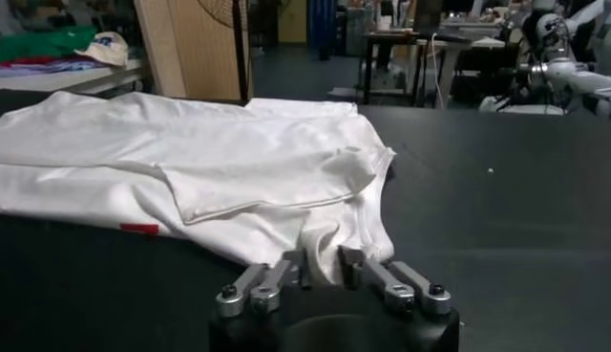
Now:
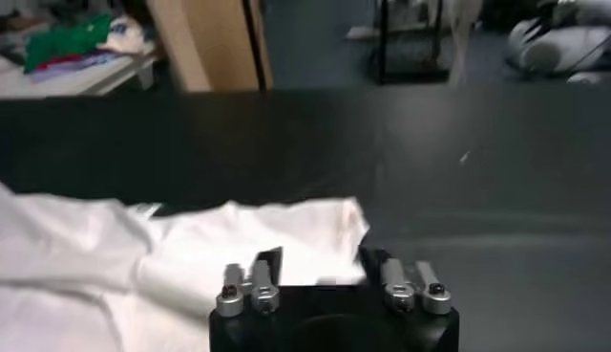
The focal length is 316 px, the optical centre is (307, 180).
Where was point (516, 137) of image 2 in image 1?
[542, 155]
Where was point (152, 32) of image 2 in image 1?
[141, 52]
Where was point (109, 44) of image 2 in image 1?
[89, 52]
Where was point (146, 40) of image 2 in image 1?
[132, 57]
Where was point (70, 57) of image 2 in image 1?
[41, 60]
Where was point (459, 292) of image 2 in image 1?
[532, 318]
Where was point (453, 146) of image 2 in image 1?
[475, 159]
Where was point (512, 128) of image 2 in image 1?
[534, 148]
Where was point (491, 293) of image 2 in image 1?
[578, 321]
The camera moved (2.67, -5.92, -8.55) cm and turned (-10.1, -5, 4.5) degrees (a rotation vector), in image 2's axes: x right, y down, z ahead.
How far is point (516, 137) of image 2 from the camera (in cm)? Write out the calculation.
In image 1: (542, 155)
Lens distortion: small
Without the rotation = (542, 155) rotated by (10.1, 5, -4.5) degrees = (593, 71)
Shift in x = 593 - 516 = 77 px
Pixels from centre = 593 - 307 = 286 px
Depth = (focal length * move right - pixels from centre * move ahead) / shift = (316 * 2.67 - 286 * (-8.55)) / 77 = (843.72 - (-2445.3)) / 77 = 3289.02 / 77 = 42.7 cm
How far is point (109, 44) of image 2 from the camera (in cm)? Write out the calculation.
In image 1: (89, 52)
Lens distortion: small
Without the rotation = (89, 52) rotated by (10.1, 5, -4.5) degrees = (100, 9)
Shift in y = 9 - 44 = -35 px
Pixels from centre = 9 - 180 = -171 px
Depth = (focal length * move down - pixels from centre * move ahead) / shift = (316 * (-5.92) - (-171) * (-8.55)) / (-35) = (-1870.72 - 1462.05) / (-35) = -3332.77 / (-35) = 95.2 cm
